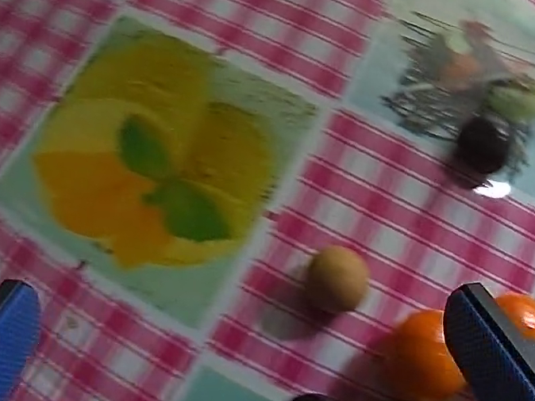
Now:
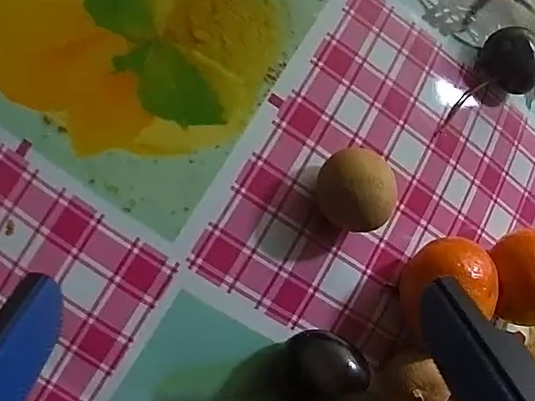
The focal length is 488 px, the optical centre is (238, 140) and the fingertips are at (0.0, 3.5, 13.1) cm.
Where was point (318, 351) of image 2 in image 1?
out of view
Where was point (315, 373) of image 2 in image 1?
out of view
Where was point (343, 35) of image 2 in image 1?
[324, 153]
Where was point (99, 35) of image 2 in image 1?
[131, 178]
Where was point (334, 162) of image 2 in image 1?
[317, 260]
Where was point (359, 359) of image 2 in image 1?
out of view
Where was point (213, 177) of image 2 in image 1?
[224, 279]
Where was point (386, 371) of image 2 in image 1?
out of view
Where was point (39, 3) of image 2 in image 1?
[85, 157]
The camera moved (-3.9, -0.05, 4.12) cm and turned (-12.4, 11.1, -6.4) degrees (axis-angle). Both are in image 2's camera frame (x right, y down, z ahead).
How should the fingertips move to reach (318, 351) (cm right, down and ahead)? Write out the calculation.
In image 1: out of view, so can't triangulate
Estimated depth ≈ 13.0 cm
Right of the camera ≈ 2.3 cm
Down from the camera ≈ 6.1 cm
From the fingertips = (right, down, depth) − fingertips = (2.3, 6.1, 13.0) − (0.0, 3.5, 13.1) = (2.3, 2.6, -0.1) cm
Would the fingertips close on that exact spot? no
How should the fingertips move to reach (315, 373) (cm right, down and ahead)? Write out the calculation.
In image 1: out of view, so can't triangulate
Estimated depth ≈ 12.6 cm
Right of the camera ≈ 2.2 cm
Down from the camera ≈ 6.6 cm
From the fingertips = (right, down, depth) − fingertips = (2.2, 6.6, 12.6) − (0.0, 3.5, 13.1) = (2.2, 3.1, -0.5) cm
Would the fingertips close on that exact spot? no
